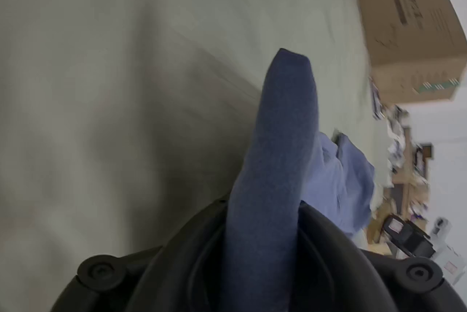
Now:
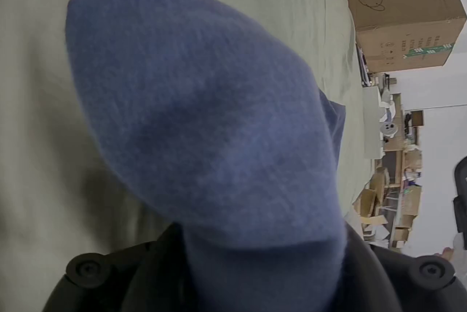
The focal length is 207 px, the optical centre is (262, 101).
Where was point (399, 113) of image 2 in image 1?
[408, 146]
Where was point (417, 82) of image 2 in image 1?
[427, 116]
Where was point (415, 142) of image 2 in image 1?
[423, 175]
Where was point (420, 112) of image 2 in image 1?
[430, 145]
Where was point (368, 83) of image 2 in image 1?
[379, 115]
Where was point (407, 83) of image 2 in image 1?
[417, 117]
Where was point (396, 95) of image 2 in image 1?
[406, 128]
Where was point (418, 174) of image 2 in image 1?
[424, 207]
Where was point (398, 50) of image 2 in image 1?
[408, 85]
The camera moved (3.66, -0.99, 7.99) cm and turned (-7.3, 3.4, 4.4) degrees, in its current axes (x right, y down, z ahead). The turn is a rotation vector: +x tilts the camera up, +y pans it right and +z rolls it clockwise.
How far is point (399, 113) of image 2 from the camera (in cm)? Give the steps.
Same point in image 1: (408, 146)
Lens distortion: too large to triangulate
Estimated depth ≈ 159.0 cm
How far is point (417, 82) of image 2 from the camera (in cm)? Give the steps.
Same point in image 1: (427, 116)
Lens distortion: too large to triangulate
Estimated depth ≈ 239.8 cm
